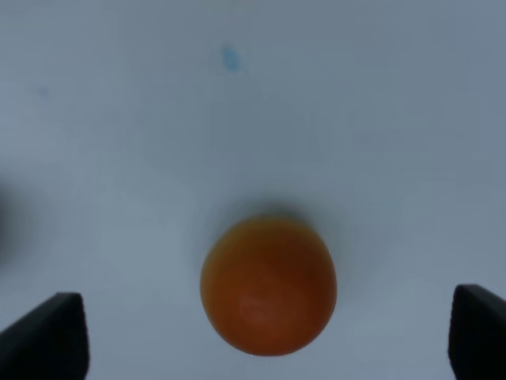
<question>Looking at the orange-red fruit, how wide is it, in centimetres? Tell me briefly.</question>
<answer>Approximately 6.4 centimeters.</answer>
